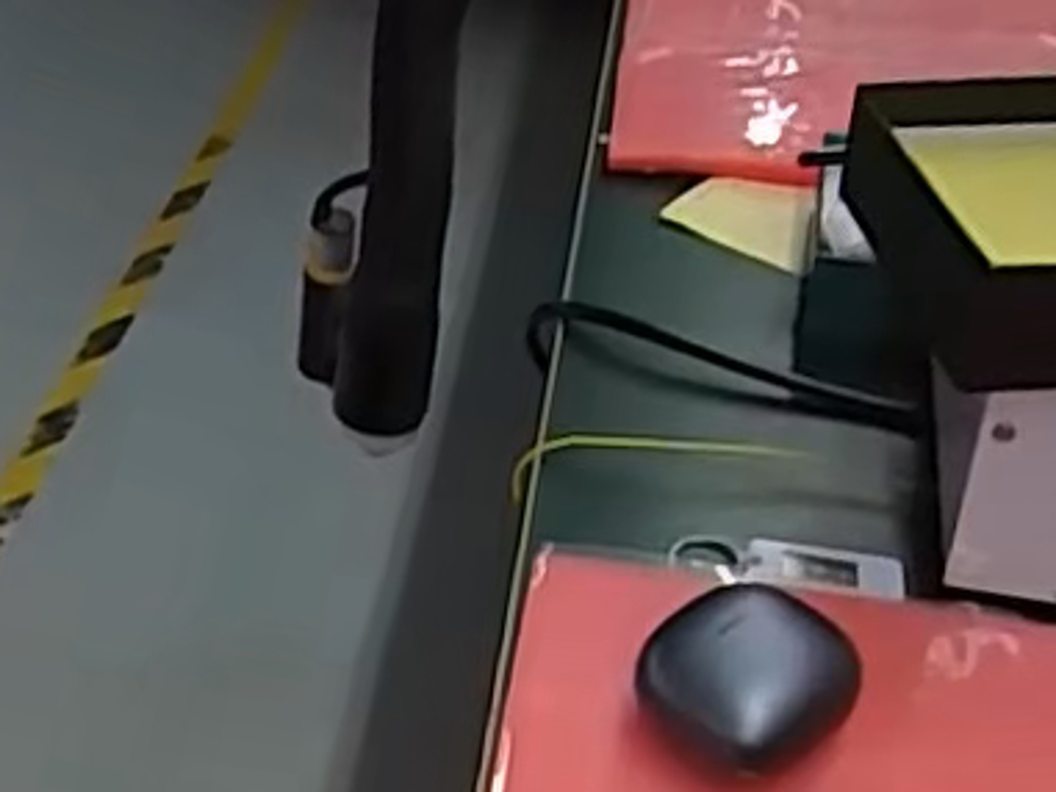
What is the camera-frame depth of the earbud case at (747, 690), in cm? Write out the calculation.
Edge pixels: (634, 674), (862, 674)
True size across the view ≈ 6.2 cm
Size in the image = 862 − 634 = 228 px
Focal length ≈ 1560 px
Distance from the camera = focal length × true size / size in the image = 1560 × 6.2 / 228 = 42.4 cm
